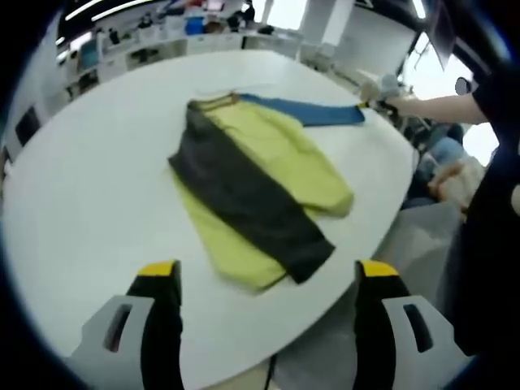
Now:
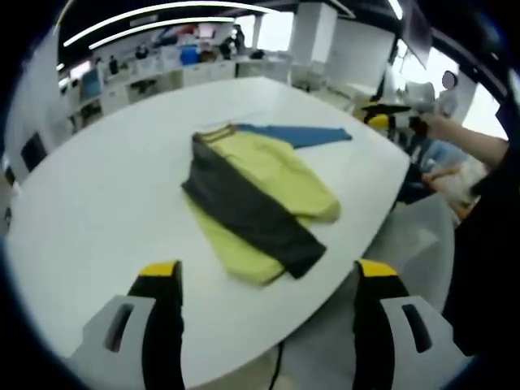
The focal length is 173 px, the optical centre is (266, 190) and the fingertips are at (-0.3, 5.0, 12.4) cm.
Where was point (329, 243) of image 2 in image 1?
[338, 242]
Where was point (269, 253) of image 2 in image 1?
[268, 251]
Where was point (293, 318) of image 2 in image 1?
[293, 325]
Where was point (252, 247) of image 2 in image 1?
[248, 242]
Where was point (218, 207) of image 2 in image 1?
[211, 188]
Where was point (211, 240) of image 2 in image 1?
[200, 230]
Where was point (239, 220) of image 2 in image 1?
[235, 206]
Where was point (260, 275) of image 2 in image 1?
[257, 279]
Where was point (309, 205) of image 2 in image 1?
[319, 195]
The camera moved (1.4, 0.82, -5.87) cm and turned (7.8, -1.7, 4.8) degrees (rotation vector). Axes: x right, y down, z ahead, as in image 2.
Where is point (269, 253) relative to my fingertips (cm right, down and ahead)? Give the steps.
Match in image 1: (268, 251)
Lens distortion: small
Corrected for the turn = (268, 251) rotated by (-7.8, 1.7, -4.8) degrees = (280, 278)
Disparity in y = 278 - 253 = 25 px
Pixels from centre = 278 - 190 = 88 px
Depth = (focal length * move down - pixels from centre * move ahead) / disparity = (173 * 0.82 - 88 * (-5.87)) / 25 = (141.86 - (-516.56)) / 25 = 658.42 / 25 = 26.3 cm
Right of the camera: about 0.5 cm
Down from the camera: about 10.1 cm
From the fingertips = (right, down, depth) - fingertips = (0.5, 10.1, 26.3) - (-0.3, 5.0, 12.4) = (0.8, 5.1, 13.9) cm
Between the fingers? no
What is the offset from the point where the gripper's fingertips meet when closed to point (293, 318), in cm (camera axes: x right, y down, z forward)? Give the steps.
Match in image 1: (293, 325)
Lens distortion: too large to triangulate
Depth: about 20.5 cm
Right of the camera: about 4.1 cm
Down from the camera: about 19.2 cm
From the fingertips = (right, down, depth) - fingertips = (4.1, 19.2, 20.5) - (-0.3, 5.0, 12.4) = (4.4, 14.2, 8.1) cm
Between the fingers? no
